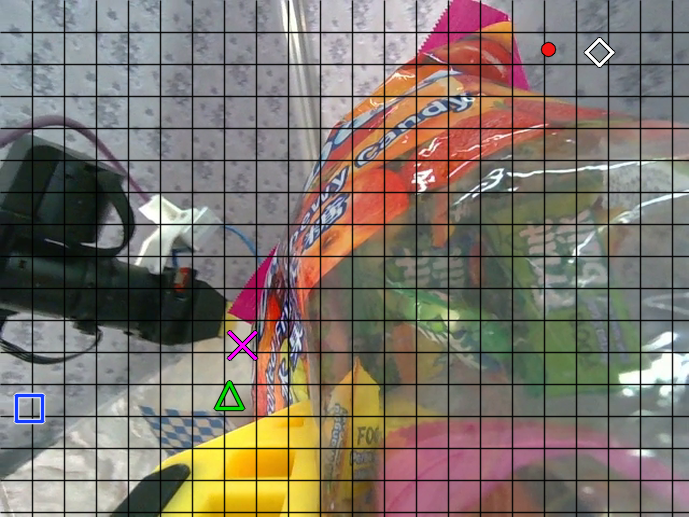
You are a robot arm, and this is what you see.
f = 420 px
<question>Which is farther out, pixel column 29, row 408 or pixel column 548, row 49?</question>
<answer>Pixel column 29, row 408</answer>
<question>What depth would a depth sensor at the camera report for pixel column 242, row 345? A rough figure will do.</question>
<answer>47 centimeters</answer>
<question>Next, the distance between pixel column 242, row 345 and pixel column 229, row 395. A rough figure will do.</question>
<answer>6 centimeters</answer>
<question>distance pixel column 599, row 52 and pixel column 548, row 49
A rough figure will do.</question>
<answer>6 centimeters</answer>
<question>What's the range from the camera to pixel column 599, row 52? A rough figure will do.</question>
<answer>47 centimeters</answer>
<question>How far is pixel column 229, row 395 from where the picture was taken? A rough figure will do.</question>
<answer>47 centimeters</answer>
